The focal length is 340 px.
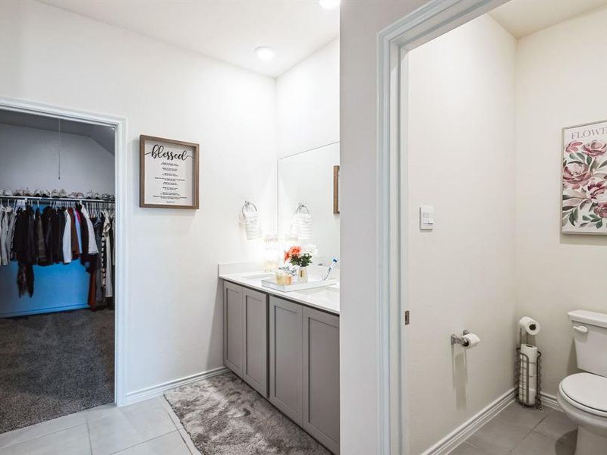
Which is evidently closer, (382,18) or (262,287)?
(382,18)

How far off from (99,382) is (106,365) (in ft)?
1.26

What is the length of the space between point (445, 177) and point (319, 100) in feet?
4.50

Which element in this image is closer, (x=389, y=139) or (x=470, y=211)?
(x=389, y=139)

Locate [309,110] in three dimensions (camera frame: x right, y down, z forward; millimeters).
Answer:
(54, -992, 2887)

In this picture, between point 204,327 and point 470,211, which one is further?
point 204,327

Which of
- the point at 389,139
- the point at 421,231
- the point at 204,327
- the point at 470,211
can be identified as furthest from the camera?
the point at 204,327

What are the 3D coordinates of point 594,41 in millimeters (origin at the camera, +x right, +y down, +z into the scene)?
(1810, -1159, 2119)

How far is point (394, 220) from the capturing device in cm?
136

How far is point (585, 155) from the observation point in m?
2.17

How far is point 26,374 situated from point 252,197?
2462mm

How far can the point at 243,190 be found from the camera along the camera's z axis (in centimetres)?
313

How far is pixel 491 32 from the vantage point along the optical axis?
7.35 ft

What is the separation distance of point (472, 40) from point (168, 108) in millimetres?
2199

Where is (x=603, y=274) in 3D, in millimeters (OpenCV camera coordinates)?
(1856, 289, 2108)

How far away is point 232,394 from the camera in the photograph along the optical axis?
101 inches

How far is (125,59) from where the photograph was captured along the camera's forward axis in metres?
2.52

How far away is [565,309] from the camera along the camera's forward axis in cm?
227

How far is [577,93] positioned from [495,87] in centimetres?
50

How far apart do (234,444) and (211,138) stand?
2.27 m

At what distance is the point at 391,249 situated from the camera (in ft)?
4.43

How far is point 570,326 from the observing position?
7.37 ft

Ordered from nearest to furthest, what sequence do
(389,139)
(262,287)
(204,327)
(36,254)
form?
(389,139) < (262,287) < (204,327) < (36,254)
